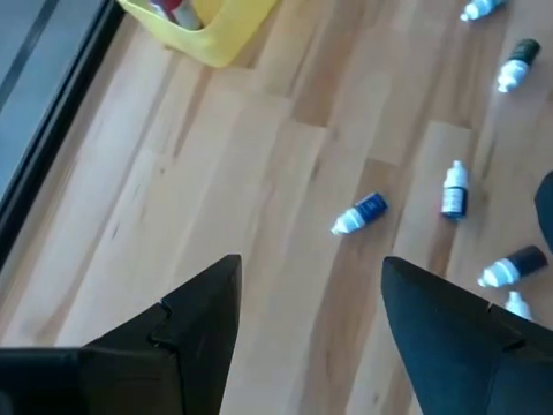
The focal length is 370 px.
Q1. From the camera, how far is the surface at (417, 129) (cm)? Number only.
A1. 33.6

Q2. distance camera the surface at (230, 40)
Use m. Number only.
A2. 0.376

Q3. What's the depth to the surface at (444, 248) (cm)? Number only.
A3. 30.4

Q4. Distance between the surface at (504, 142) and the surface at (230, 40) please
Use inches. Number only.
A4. 10.7

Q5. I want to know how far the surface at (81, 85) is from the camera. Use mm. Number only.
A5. 419

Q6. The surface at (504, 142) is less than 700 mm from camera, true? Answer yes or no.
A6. Yes.

